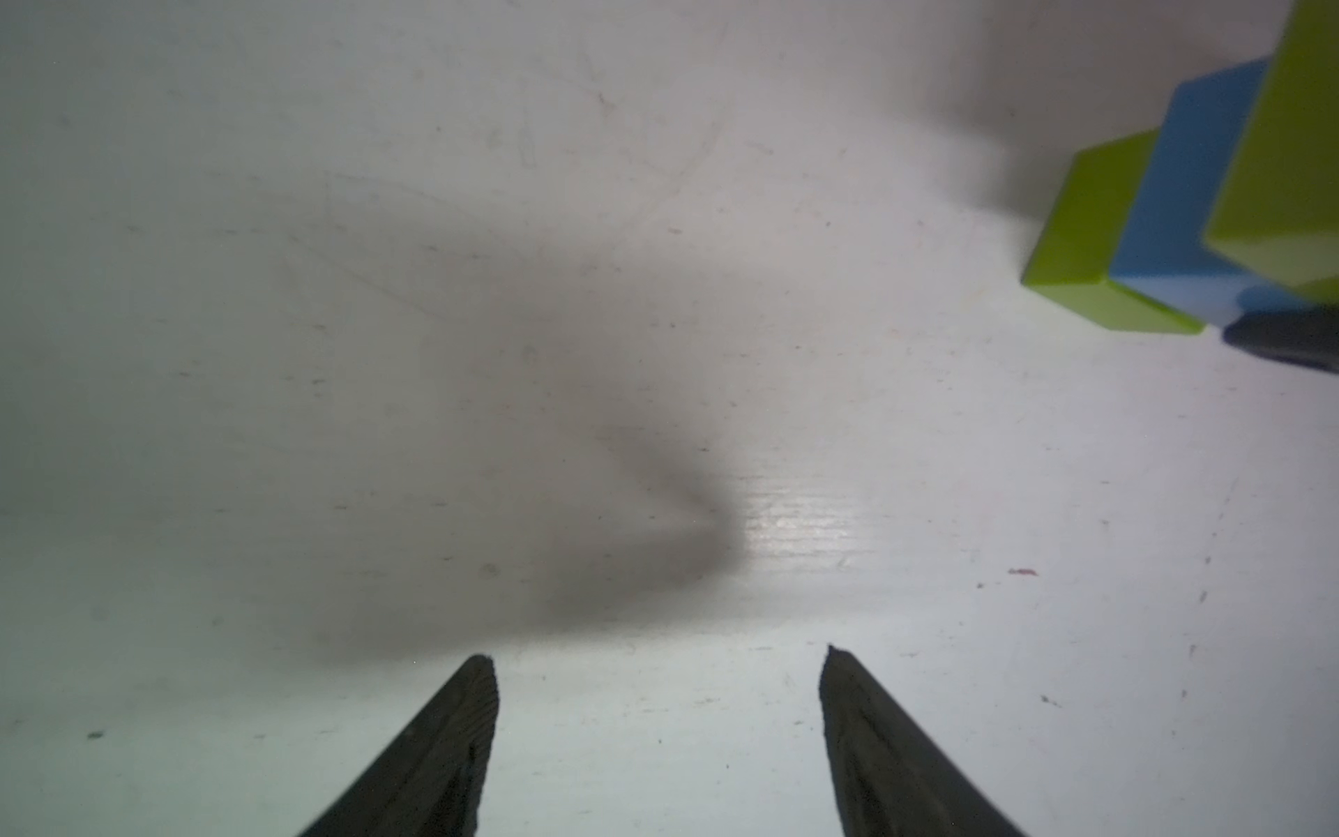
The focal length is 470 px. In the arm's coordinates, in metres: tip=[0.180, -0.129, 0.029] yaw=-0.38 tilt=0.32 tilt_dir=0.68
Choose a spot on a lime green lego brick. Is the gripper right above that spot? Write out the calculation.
Lime green lego brick: at (1081, 236)
Going straight down, the gripper lands at: (649, 608)
Error right in the picture: about 0.094 m
Error up in the picture: about 0.083 m
Picture right, in the arm's axes = (cos(yaw), sin(yaw)) = (cos(-0.38), sin(-0.38)) = (0.929, -0.371)
Picture up, in the arm's axes = (-sin(yaw), cos(yaw)) = (0.371, 0.929)
Move = error right * picture right + error up * picture up = 0.094 * (0.929, -0.371) + 0.083 * (0.371, 0.929) = (0.118, 0.042) m
New position = tip + move = (0.180, -0.129) + (0.118, 0.042) = (0.298, -0.087) m
Distance to move = sqrt(0.118^2 + 0.042^2) = 0.125 m
Lined up (within 0.02 m)? 0.125 >= 0.02, so no
